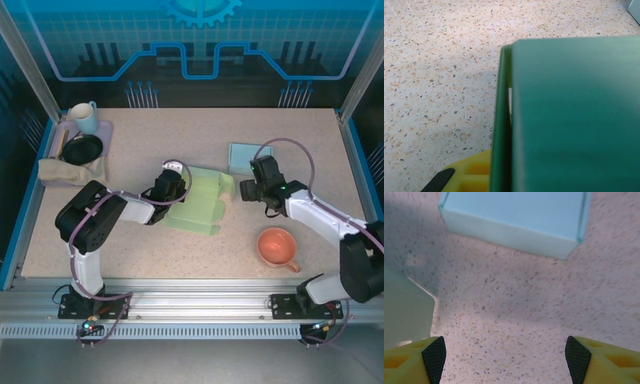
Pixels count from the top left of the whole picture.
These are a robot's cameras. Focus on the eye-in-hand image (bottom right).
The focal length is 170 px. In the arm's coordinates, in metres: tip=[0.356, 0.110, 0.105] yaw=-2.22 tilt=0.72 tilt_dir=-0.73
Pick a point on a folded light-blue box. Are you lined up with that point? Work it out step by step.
Folded light-blue box: at (515, 208)
Spot straight below the gripper: (499, 336)
Offset right in the image ≈ 0.016 m
Offset up in the image ≈ 0.128 m
Image right, in the arm's axes = (cos(yaw), sin(yaw)) = (cos(-2.22), sin(-2.22)) = (-0.605, -0.797)
Image up, in the arm's axes = (-sin(yaw), cos(yaw)) = (0.797, -0.605)
Move = offset right * image right + offset up * image up = 0.016 * (-0.605, -0.797) + 0.128 * (0.797, -0.605) = (0.092, -0.090) m
Target = tip + move = (0.356, 0.110) + (0.092, -0.090) = (0.448, 0.020) m
Length of the move = sqrt(0.092^2 + (-0.090)^2) = 0.129 m
Lined up (within 0.02 m)? 0.129 >= 0.02, so no
